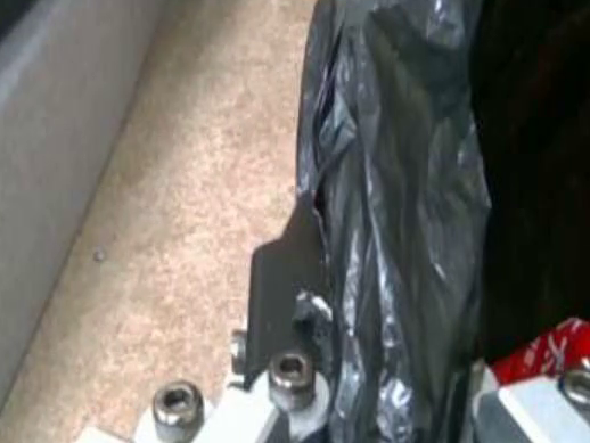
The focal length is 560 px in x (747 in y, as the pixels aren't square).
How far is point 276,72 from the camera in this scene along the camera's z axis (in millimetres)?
707

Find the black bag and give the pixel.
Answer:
[390,167]

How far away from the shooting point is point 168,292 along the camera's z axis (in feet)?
1.72

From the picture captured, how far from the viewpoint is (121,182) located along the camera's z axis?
2.044 ft

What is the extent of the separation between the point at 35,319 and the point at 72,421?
100mm

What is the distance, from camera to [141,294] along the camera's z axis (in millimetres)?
526

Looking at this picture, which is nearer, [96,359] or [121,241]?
[96,359]

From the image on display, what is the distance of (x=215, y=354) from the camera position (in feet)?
1.57

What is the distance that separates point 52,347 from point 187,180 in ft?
0.64

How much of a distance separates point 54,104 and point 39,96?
0.02 meters

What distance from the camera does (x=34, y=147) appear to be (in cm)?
49.6

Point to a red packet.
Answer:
(556, 351)

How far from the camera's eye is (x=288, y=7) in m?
0.79

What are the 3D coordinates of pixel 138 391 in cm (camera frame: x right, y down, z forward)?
(-13.5, 11.0, 46.5)

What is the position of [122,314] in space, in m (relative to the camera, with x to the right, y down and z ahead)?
(-0.164, 0.067, 0.515)

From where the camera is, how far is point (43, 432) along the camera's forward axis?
0.45 meters

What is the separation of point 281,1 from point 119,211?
0.35 metres
